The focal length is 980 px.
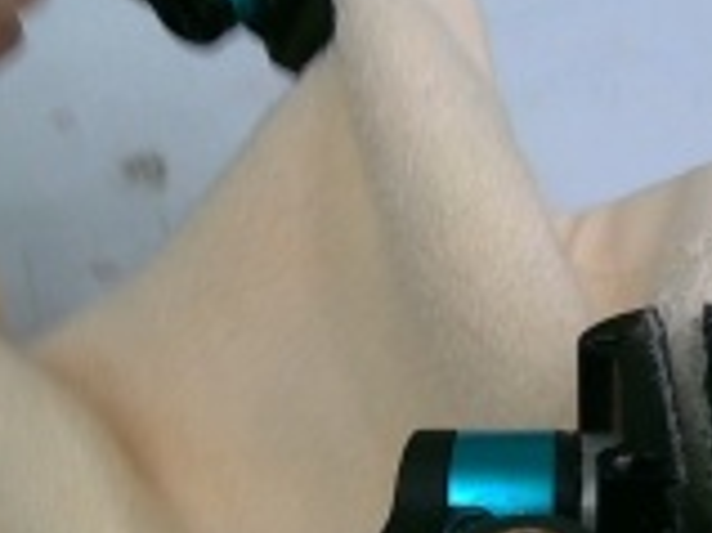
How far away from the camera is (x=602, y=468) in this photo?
76 mm

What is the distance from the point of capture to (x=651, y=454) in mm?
76

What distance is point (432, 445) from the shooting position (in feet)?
0.282

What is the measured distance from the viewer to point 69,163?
0.417 m

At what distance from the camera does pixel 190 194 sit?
0.392 metres

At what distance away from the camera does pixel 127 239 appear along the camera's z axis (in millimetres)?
378

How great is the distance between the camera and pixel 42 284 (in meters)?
0.367

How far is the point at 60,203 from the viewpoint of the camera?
39.9cm
